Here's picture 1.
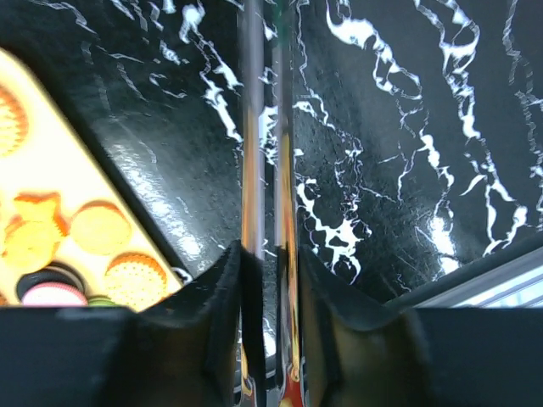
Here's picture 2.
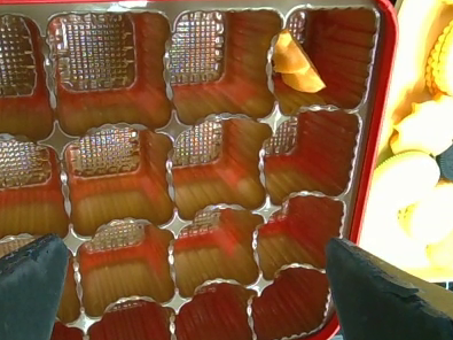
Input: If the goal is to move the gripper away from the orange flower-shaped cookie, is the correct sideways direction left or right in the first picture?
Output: right
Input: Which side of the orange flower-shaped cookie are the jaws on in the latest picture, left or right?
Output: left
